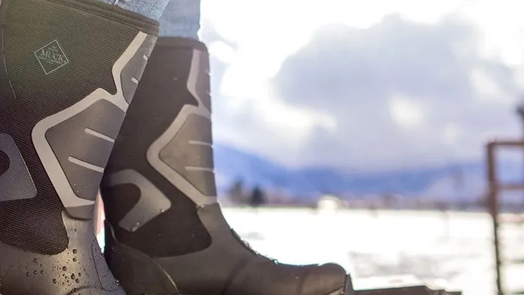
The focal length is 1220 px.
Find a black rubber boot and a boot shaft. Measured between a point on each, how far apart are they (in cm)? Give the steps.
Black rubber boot: at (48, 195), depth ≈ 111.5 cm
Boot shaft: at (51, 111), depth ≈ 111.5 cm
Difference in the image plane ≈ 7.7 cm
Depth difference = 111.5 − 111.5 = 0.0 cm
Total distance = √(difference in the image plane² + depth difference²) = √(7.7² + 0.0²) = 7.7 cm
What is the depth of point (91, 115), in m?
1.12
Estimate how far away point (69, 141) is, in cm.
111.8
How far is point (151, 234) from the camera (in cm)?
129.7
